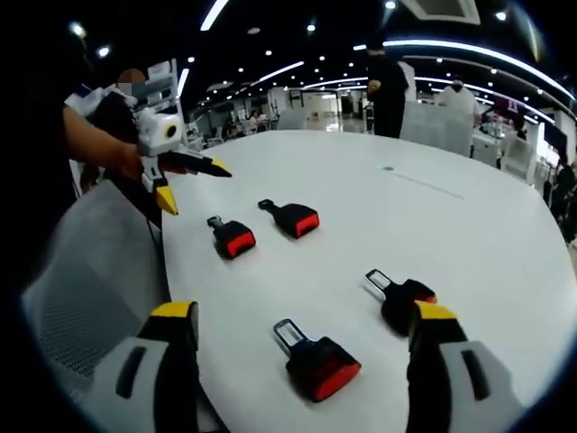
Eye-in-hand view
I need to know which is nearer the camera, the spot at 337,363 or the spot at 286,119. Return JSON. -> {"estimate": "spot at 337,363"}
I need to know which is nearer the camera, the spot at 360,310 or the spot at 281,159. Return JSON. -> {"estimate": "spot at 360,310"}
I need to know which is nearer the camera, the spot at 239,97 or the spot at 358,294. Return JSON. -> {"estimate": "spot at 358,294"}
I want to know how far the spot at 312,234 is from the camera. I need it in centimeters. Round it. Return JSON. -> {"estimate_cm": 30}
